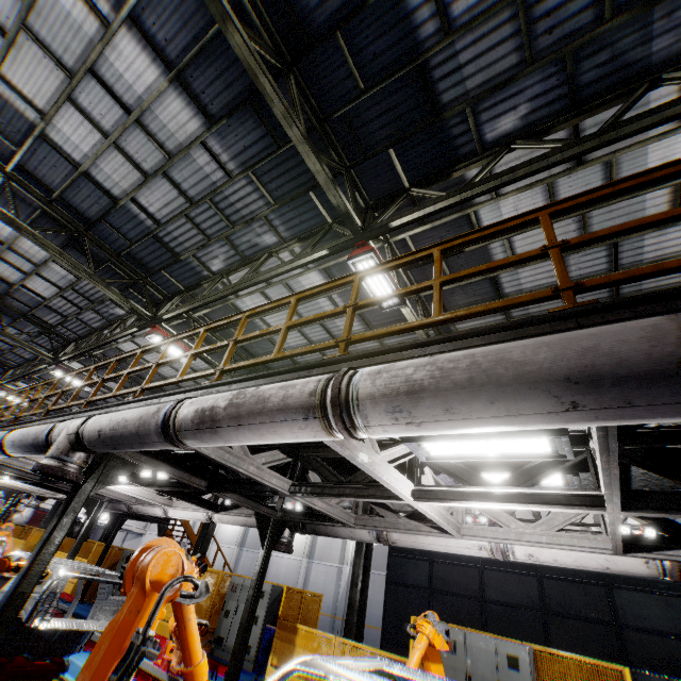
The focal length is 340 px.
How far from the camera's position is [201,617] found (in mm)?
11852

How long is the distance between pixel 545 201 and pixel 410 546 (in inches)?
276

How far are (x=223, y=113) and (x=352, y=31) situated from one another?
2758 millimetres

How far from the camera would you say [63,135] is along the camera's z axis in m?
7.46

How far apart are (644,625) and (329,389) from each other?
1479cm

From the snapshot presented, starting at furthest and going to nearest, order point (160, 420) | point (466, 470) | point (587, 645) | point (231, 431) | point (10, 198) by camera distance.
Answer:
point (587, 645), point (10, 198), point (466, 470), point (160, 420), point (231, 431)

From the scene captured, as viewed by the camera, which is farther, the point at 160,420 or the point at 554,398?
the point at 160,420

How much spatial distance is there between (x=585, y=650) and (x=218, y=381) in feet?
47.5

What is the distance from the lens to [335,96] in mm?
5941

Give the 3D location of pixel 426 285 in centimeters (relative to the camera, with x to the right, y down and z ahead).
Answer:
(86, -55, 341)

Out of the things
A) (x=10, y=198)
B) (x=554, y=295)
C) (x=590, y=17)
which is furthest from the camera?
(x=10, y=198)

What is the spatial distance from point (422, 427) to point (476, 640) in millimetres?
9482

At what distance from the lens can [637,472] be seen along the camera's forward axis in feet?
13.9

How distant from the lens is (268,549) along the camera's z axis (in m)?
7.06

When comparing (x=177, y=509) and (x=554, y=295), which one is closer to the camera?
(x=554, y=295)

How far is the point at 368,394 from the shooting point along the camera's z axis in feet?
7.20

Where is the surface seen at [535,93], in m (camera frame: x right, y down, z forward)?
(3.10, -3.93, 5.41)

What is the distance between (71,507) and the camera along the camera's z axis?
178 inches

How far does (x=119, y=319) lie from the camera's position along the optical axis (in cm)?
1281

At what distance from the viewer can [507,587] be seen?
12.5m

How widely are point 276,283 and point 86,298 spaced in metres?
7.73

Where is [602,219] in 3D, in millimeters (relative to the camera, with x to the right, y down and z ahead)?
(5236, -2411, 6797)
